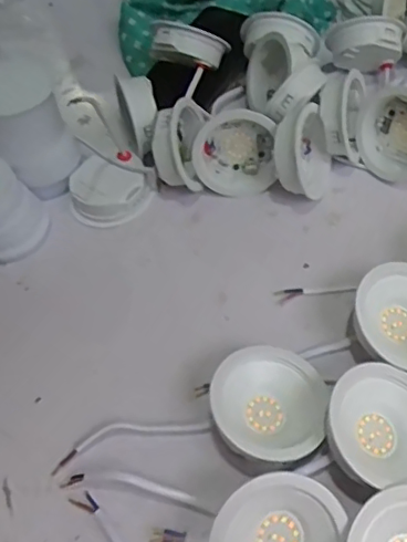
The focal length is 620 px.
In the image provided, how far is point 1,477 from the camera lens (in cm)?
41.1

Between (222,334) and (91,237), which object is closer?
(222,334)

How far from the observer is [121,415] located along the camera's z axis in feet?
1.35

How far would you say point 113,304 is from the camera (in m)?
0.46

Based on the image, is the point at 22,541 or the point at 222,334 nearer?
the point at 22,541

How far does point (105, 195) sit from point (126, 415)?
178 millimetres

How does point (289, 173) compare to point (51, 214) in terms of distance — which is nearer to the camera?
point (289, 173)

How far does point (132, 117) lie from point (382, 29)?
224 millimetres

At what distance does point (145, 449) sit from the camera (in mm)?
396

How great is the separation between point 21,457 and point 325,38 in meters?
0.42

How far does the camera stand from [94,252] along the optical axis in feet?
1.59

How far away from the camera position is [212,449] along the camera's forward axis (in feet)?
1.27

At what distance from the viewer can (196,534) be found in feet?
1.21

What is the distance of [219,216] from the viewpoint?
1.625 feet

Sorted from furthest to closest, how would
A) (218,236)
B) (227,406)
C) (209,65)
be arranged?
(209,65), (218,236), (227,406)

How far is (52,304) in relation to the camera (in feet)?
1.55

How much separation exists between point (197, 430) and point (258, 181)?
0.684ft

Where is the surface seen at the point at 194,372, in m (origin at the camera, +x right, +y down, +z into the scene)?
(-0.006, 0.067, 0.425)

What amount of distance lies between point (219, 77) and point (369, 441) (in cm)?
36.4

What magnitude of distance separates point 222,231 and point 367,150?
0.14 meters

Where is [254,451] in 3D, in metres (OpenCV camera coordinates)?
(0.030, 0.102, 0.361)

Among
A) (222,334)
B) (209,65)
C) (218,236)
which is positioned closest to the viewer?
(222,334)

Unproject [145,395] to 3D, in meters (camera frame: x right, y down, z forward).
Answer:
(-0.037, 0.080, 0.419)
